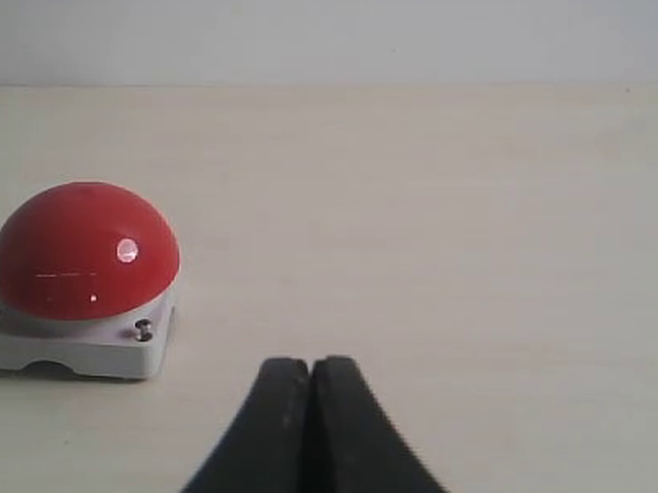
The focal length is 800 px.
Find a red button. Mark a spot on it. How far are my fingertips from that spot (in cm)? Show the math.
Where the fingertips would meet: at (301, 406), depth ≈ 12.0 cm
Red button: at (85, 253), depth ≈ 35.5 cm
Forward = object depth - fingertip depth = 35.5 - 12.0 = 23.5 cm
Right of the fingertips ≈ -9.6 cm
Down from the fingertips ≈ -0.5 cm
Straight-line distance = √(forward² + right² + down²) = √(23.5² + (-9.6)² + (-0.5)²) = 25.4 cm
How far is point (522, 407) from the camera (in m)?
0.38
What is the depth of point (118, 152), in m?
0.60
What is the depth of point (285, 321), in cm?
43.5
